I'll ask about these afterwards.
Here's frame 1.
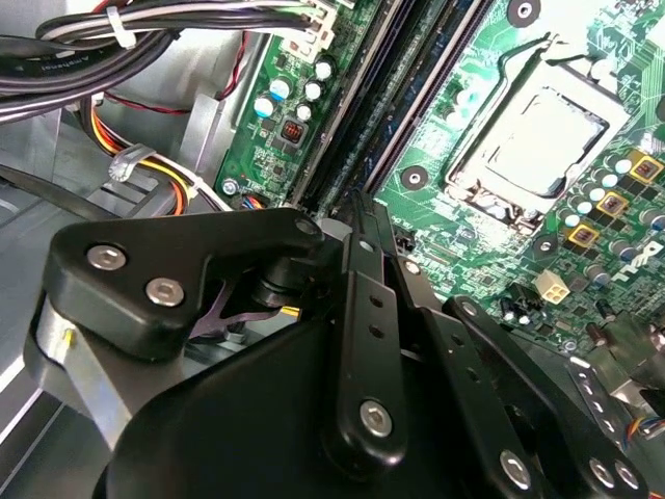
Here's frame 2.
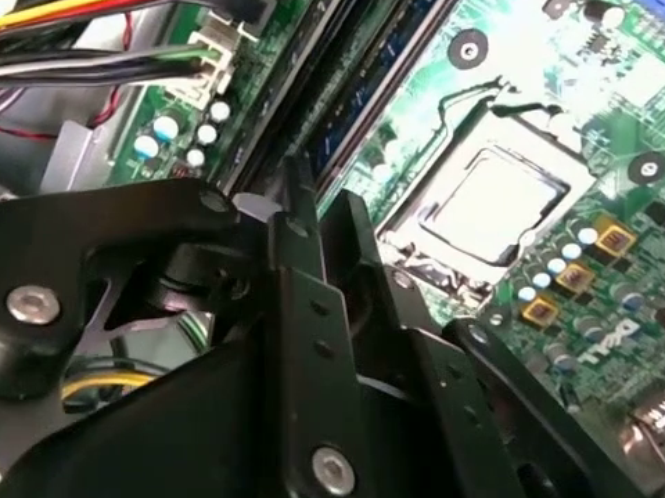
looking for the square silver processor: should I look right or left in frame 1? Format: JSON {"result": "right"}
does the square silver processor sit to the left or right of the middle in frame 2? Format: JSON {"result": "right"}
